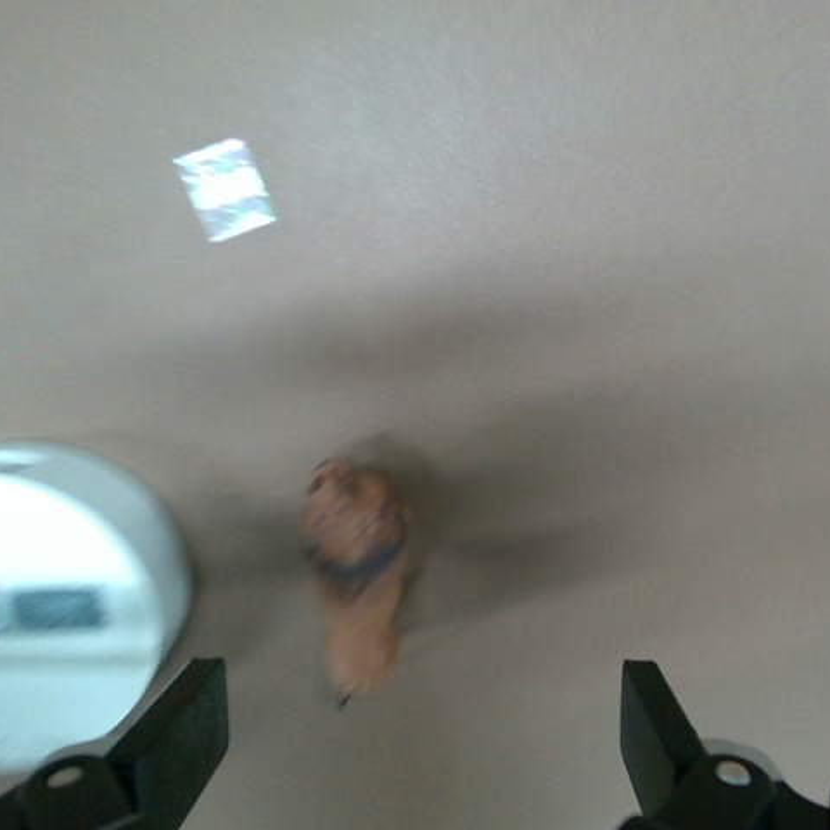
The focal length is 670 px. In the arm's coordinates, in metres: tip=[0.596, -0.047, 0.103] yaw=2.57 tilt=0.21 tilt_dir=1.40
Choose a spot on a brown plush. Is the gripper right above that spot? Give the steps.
Brown plush: at (357, 523)
Spot straight below the gripper: (419, 495)
Error right in the image ~ -0.020 m
Error up in the image ~ 0.019 m, ignoring height (the point only appears below the landing spot because of the viewpoint)
Image right, in the arm's axes = (cos(yaw), sin(yaw)) = (cos(2.57), sin(2.57)) = (-0.841, 0.541)
Image up, in the arm's axes = (-sin(yaw), cos(yaw)) = (-0.541, -0.841)
Move = error right * image right + error up * image up = -0.020 * (-0.841, 0.541) + 0.019 * (-0.541, -0.841) = (0.007, -0.027) m
Target = tip + move = (0.596, -0.047) + (0.007, -0.027) = (0.603, -0.074) m
Length of the move = sqrt(0.007**2 + (-0.027)**2) = 0.028 m
Lined up (within 0.02 m)? 0.028 >= 0.02, so no
